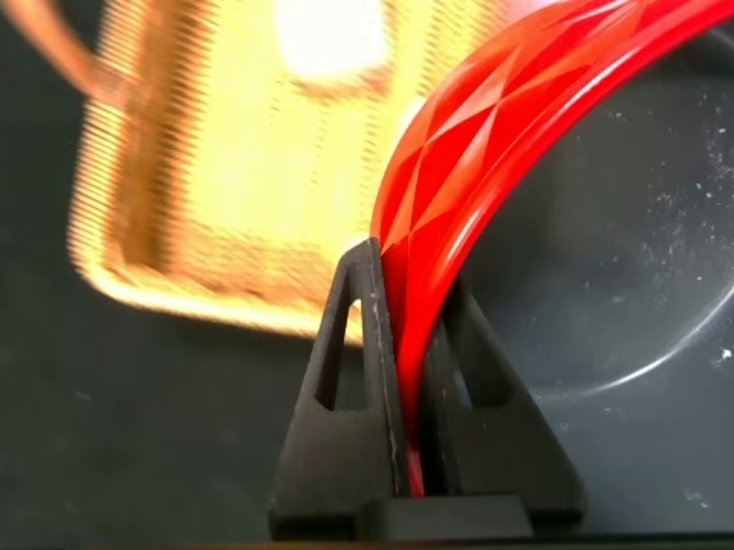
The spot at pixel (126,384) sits 11 inches from the camera.
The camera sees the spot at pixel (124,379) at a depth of 11 inches.
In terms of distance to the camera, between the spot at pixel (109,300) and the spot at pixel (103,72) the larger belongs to the spot at pixel (109,300).
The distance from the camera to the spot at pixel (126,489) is 11 inches.
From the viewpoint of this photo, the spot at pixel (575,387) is 7 inches away.
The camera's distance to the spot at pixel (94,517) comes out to 11 inches.
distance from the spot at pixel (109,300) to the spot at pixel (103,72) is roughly 5 inches
